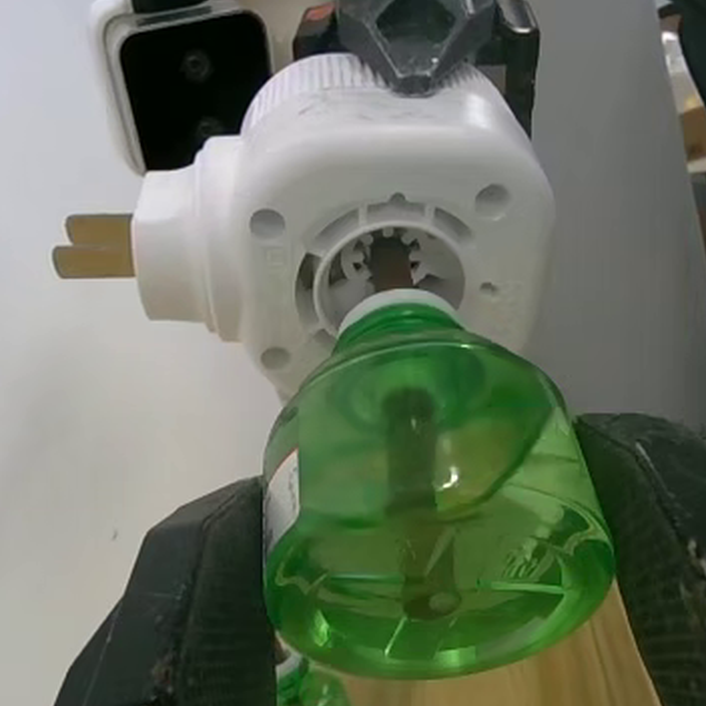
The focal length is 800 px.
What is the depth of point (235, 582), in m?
0.087
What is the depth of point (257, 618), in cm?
9.2
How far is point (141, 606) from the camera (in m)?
0.073
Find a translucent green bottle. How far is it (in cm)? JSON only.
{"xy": [436, 534], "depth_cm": 9.1}
